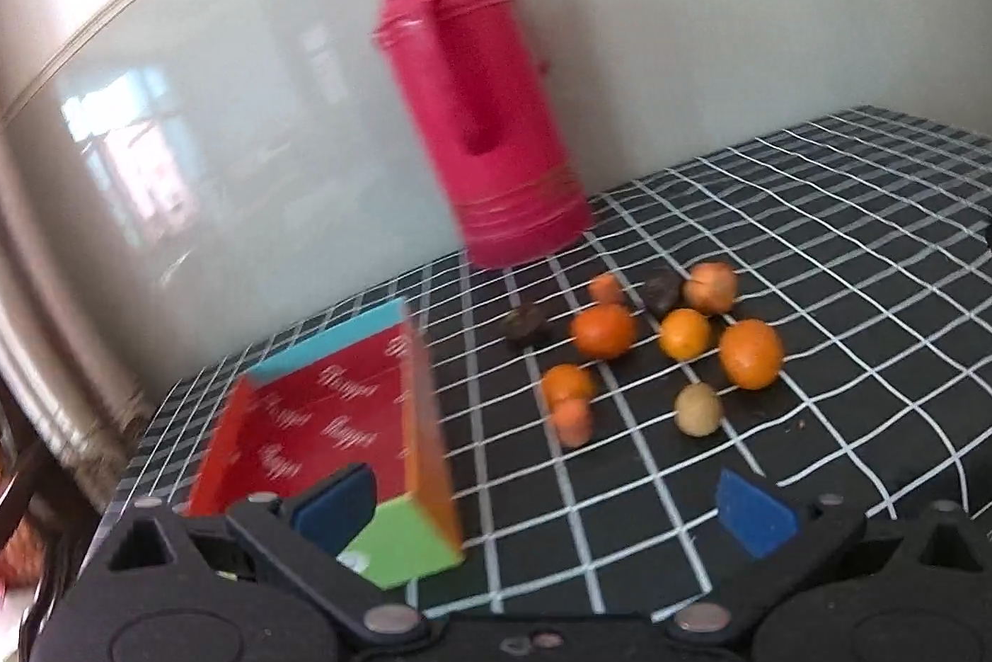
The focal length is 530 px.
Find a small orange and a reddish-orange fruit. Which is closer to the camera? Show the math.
Small orange: at (748, 345), depth ≈ 27.0 cm
Reddish-orange fruit: at (603, 330), depth ≈ 33.5 cm
Compare the depths: 27.0 < 33.5
Answer: small orange
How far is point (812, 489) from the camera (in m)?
0.215
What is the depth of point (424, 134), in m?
0.494
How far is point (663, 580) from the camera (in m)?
0.207
